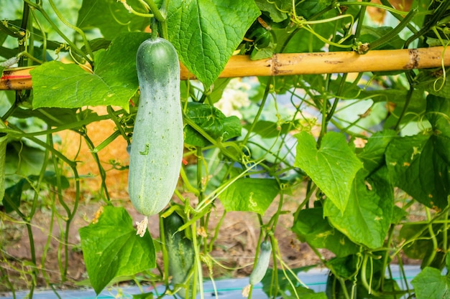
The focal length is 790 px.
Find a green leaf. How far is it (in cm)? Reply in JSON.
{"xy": [88, 84], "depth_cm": 86.5}
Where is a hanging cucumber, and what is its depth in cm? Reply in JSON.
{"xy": [155, 127], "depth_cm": 80.5}
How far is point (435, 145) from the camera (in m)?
1.21
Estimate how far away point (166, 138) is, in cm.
80.9
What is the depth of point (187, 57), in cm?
88.7
